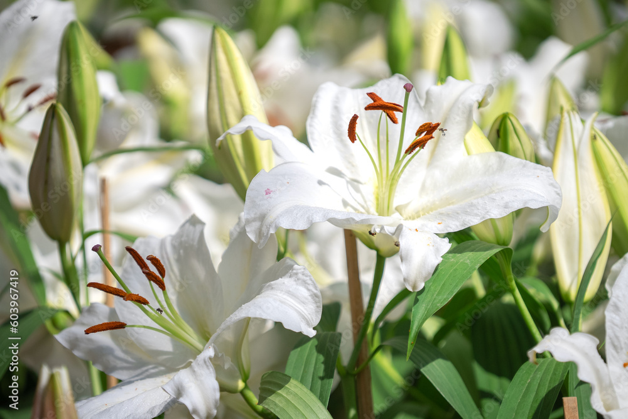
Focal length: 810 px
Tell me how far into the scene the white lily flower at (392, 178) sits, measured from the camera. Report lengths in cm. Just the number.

48.3

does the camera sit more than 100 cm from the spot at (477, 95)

no

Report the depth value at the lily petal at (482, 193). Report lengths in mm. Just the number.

449

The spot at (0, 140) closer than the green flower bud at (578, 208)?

no

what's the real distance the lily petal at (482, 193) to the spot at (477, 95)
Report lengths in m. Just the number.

0.064

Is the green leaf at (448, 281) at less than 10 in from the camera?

no

